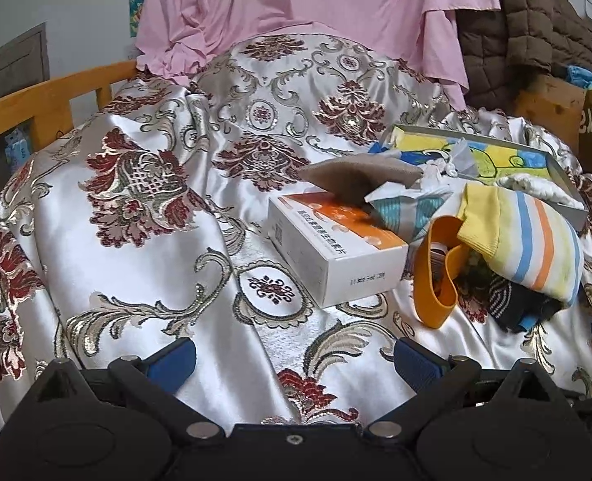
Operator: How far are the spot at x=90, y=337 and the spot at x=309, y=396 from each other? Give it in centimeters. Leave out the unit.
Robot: 12.5
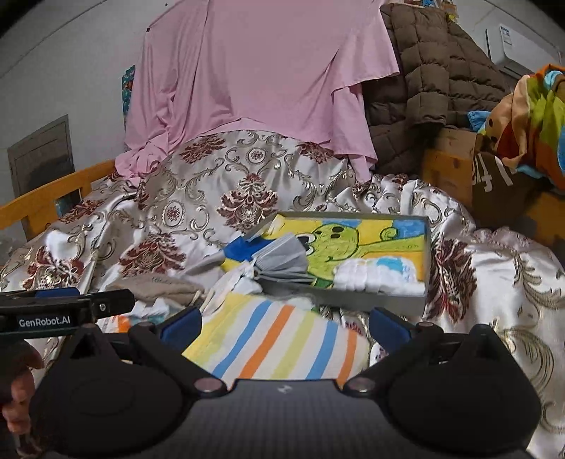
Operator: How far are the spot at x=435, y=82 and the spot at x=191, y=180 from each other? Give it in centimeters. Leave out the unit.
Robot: 72.4
